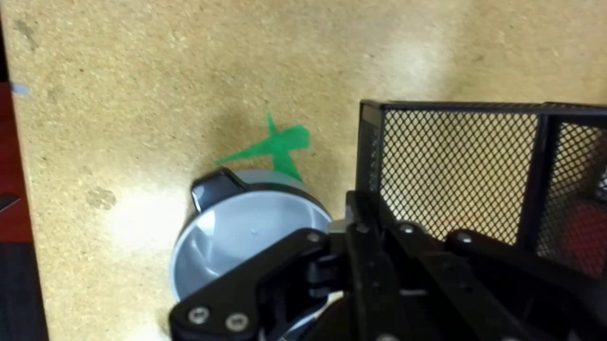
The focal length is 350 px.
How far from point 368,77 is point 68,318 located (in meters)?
0.32

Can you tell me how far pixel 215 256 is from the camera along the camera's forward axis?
30.1cm

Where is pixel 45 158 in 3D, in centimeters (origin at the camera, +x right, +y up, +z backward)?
(-18.4, 1.0, -24.8)

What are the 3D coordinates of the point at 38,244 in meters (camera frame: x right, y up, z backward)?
(-0.205, -0.056, -0.269)

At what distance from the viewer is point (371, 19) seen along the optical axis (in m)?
0.26

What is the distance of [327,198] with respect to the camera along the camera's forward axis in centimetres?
30.9

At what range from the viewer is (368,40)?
0.27 m

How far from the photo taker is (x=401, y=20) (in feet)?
0.88

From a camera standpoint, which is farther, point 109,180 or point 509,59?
point 509,59

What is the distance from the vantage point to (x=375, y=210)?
0.14m

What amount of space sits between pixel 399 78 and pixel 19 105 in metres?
0.28

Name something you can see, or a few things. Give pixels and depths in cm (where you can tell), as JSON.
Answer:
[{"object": "flat tan particleboard tabletop", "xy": [156, 109], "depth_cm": 25.3}, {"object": "black wire-mesh basket", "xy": [532, 180]}]

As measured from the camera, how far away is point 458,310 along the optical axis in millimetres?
81

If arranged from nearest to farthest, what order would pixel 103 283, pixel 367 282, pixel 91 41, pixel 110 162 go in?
1. pixel 367 282
2. pixel 91 41
3. pixel 110 162
4. pixel 103 283

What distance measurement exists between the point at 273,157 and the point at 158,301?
16.5 centimetres

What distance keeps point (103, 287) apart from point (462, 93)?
348 millimetres

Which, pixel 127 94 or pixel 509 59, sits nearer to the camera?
pixel 127 94

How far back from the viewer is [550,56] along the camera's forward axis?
12.12 inches
